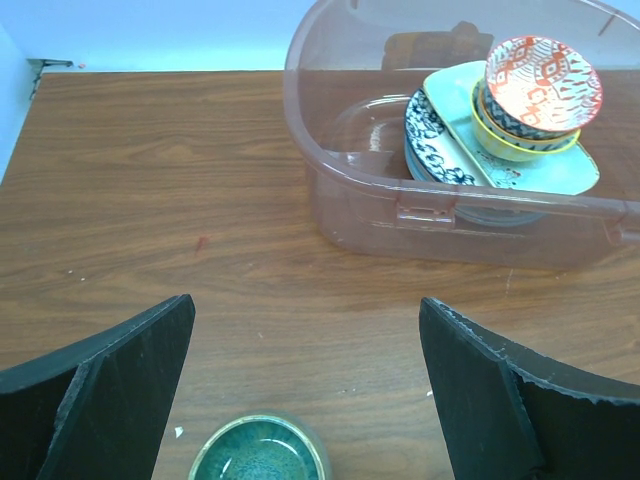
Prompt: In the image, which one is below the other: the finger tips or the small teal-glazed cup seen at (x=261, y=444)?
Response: The small teal-glazed cup seen at (x=261, y=444)

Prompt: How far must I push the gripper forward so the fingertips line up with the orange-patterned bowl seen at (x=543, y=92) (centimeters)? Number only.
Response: 32.4

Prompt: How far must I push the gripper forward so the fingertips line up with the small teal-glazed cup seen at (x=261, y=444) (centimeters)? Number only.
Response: 1.1

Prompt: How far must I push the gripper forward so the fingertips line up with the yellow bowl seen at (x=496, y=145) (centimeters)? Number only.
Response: 27.0

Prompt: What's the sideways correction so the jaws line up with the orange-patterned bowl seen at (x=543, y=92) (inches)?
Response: 9.8 to the right

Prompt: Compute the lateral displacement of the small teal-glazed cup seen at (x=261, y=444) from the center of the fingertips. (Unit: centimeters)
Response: 4.7 to the left

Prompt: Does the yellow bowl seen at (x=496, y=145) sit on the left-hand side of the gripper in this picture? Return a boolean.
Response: False

